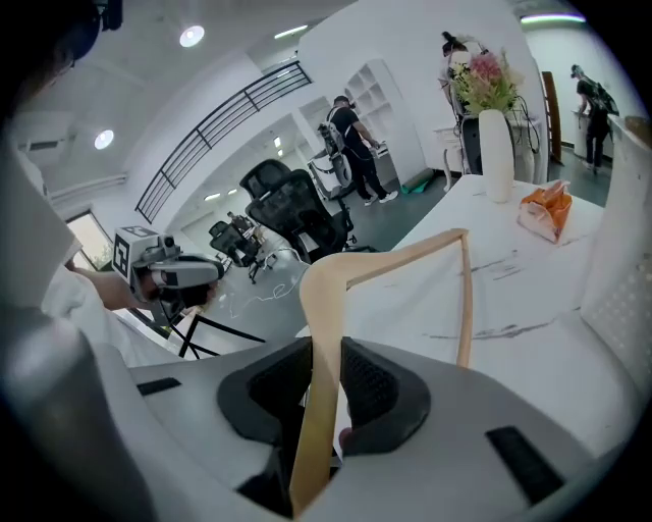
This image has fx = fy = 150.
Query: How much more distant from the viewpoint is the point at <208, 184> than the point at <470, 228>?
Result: Roughly 3.05m
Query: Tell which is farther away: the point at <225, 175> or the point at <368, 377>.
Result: The point at <225, 175>
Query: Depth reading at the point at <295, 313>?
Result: Roughly 1.52m
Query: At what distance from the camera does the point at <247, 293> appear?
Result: Roughly 2.49m
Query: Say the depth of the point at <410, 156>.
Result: Roughly 1.88m
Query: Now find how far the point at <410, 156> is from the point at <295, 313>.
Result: Roughly 2.65m
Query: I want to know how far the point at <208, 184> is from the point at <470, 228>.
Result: Roughly 5.10m
